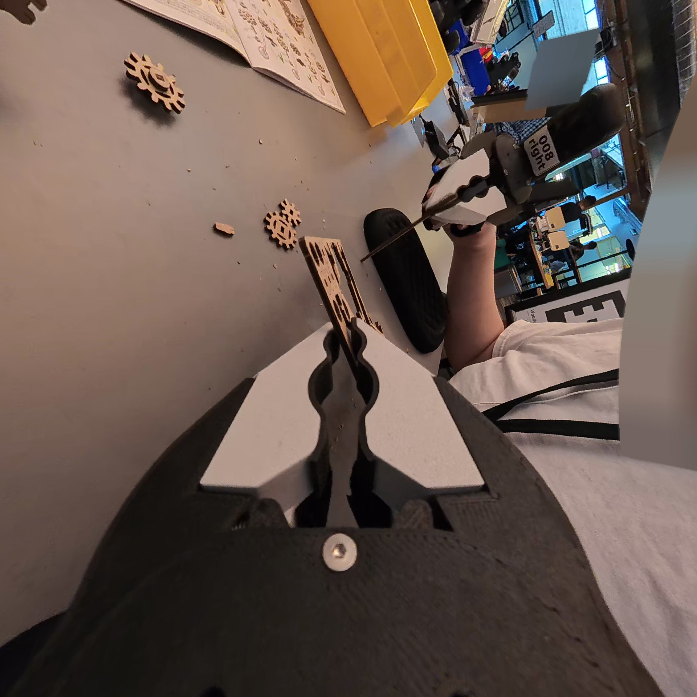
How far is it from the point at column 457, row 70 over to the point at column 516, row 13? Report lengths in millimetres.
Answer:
4855 mm
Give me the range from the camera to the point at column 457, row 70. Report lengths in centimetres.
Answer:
165.5 cm
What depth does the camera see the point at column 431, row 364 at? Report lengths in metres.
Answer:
0.380 m
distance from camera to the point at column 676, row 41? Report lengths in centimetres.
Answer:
365.5 cm
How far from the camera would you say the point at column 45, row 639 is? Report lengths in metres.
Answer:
0.090 m
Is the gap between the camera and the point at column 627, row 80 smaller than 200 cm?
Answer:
no
